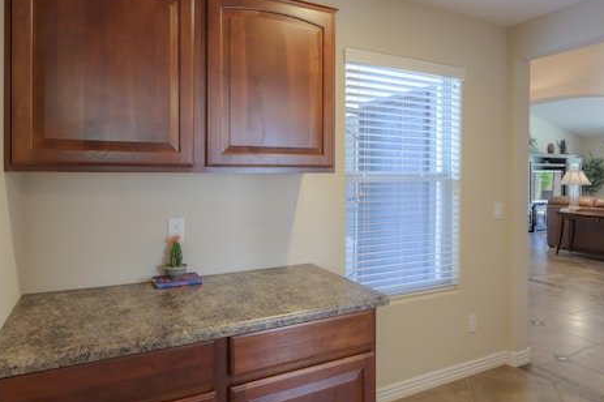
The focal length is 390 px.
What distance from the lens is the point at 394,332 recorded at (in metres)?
2.44

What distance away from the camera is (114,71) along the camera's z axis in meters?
1.33

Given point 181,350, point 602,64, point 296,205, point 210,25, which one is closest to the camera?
point 181,350

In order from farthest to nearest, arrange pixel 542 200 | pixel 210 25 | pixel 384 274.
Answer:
pixel 542 200 → pixel 384 274 → pixel 210 25

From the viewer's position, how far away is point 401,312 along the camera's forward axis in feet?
8.08

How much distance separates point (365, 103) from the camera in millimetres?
2290

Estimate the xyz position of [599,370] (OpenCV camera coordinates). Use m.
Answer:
(2.18, 1.24, 2.93)

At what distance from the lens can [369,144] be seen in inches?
91.9

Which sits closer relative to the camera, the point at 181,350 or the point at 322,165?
the point at 181,350

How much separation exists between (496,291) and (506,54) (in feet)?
5.73

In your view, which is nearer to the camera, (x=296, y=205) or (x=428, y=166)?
(x=296, y=205)

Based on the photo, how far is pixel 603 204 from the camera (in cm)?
678

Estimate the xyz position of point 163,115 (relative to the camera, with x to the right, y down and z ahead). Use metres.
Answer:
(-0.51, -0.32, 1.41)

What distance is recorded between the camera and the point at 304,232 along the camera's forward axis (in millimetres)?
2096

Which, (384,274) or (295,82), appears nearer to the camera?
(295,82)

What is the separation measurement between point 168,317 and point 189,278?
1.38ft

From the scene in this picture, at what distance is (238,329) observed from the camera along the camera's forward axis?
1.26 m

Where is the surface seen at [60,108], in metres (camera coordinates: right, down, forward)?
(-0.80, -0.31, 1.25)

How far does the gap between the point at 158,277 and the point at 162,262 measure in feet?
0.22

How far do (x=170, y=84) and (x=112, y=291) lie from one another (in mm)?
867

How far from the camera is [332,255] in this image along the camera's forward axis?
2195 mm

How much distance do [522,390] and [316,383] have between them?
189 centimetres

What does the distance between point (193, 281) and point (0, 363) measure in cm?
77
